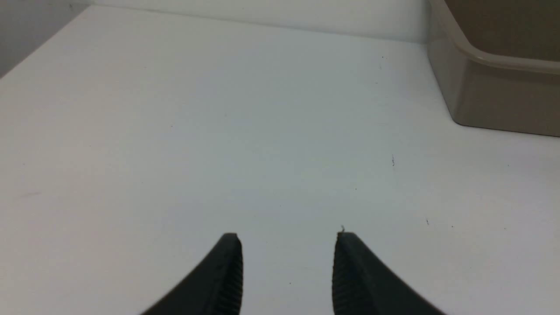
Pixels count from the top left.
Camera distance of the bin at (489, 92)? ~14.2 in
